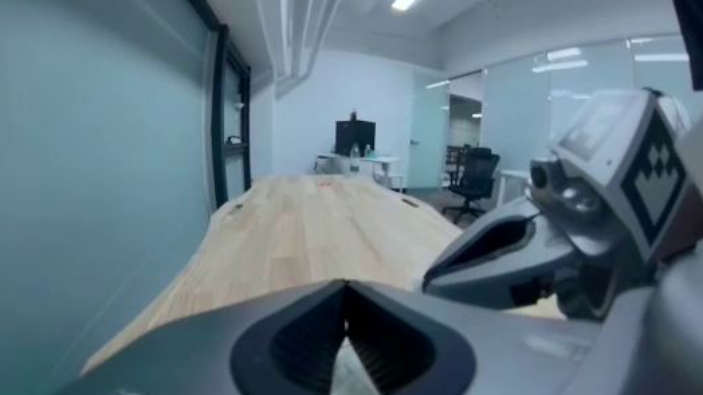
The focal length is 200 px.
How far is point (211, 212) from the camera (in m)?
1.274
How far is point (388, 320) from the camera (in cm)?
7.2
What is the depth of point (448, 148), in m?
4.024
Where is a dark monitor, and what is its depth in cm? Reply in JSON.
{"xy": [353, 133], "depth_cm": 250.5}
